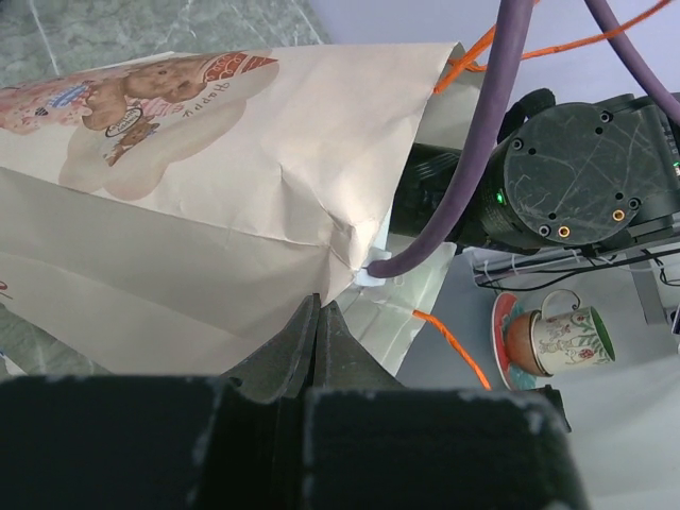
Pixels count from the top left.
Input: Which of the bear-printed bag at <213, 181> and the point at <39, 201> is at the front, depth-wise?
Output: The bear-printed bag at <213, 181>
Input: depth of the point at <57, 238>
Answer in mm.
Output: ~185 millimetres
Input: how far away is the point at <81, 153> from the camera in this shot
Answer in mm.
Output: ~174 millimetres
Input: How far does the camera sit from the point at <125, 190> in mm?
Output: ~159 millimetres
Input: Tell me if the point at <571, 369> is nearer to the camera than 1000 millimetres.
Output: Yes
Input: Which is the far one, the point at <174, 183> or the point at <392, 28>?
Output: The point at <392, 28>
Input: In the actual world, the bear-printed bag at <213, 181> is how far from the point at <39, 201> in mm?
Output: ~86 millimetres
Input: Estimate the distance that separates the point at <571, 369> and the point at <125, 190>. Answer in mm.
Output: ~812 millimetres
